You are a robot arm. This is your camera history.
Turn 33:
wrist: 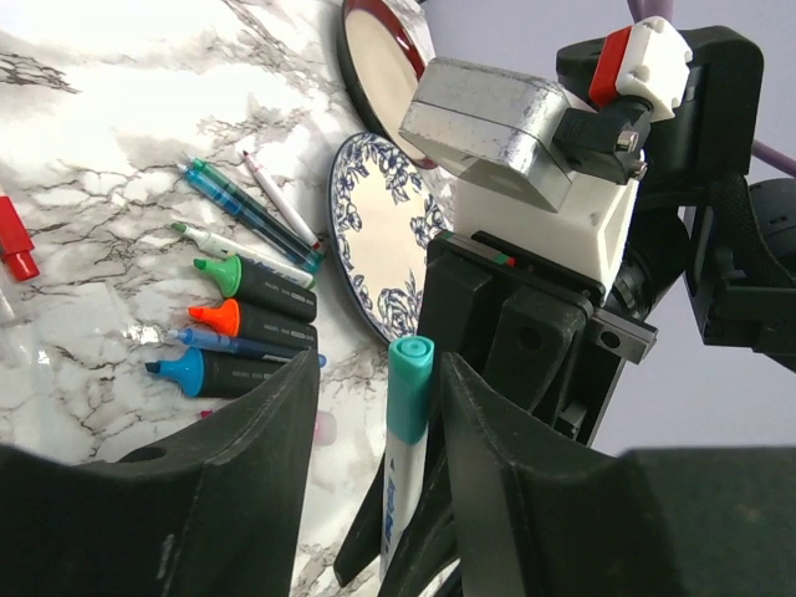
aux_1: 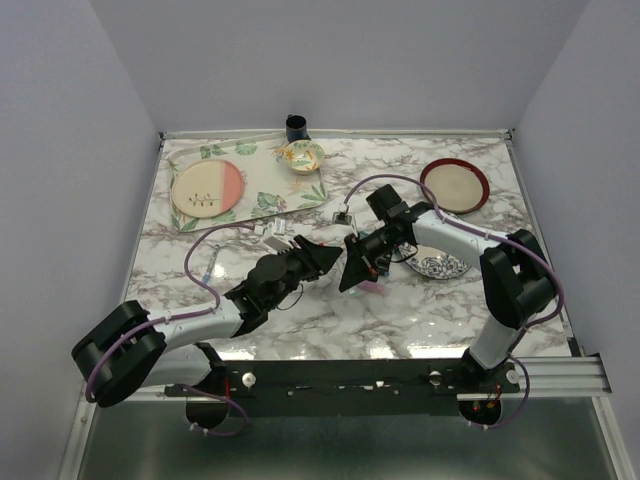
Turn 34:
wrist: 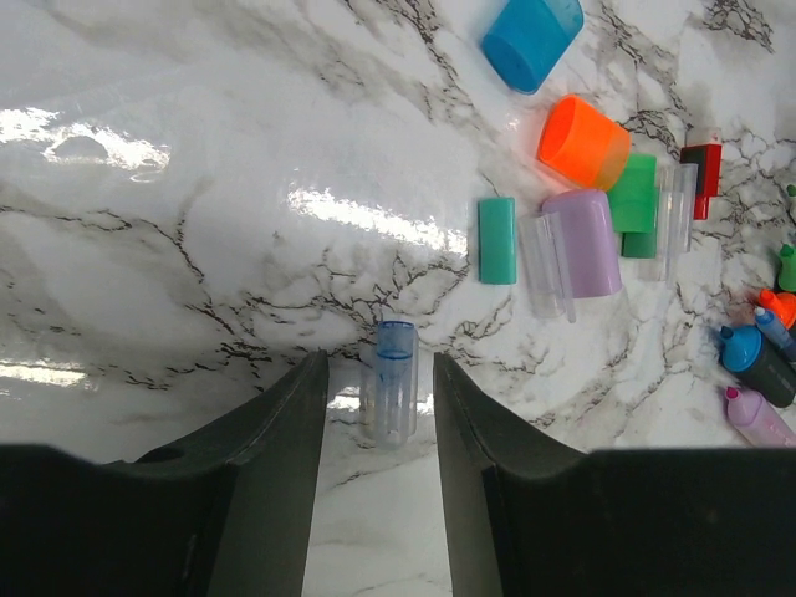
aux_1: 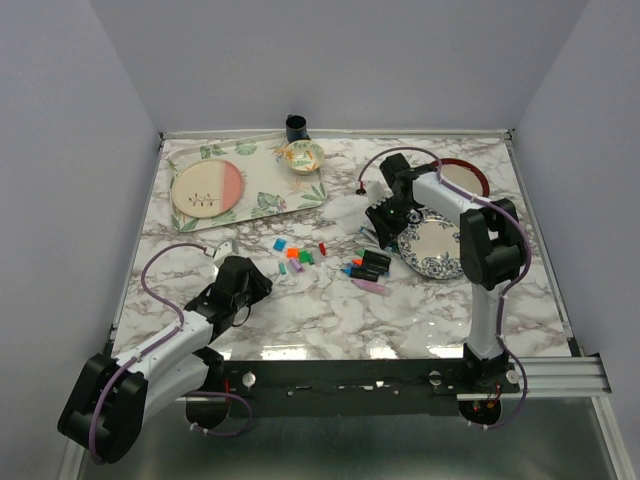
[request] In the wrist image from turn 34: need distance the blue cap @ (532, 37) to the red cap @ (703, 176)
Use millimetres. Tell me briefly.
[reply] Roughly 114 mm in a straight line.
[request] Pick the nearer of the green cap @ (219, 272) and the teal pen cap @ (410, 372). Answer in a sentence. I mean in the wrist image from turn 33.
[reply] The teal pen cap sits closer.
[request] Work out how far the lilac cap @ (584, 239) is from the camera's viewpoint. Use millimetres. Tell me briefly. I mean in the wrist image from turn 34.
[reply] Somewhere near 177 mm.
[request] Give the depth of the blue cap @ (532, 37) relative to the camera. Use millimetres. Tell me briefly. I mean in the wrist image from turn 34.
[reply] About 156 mm from the camera.
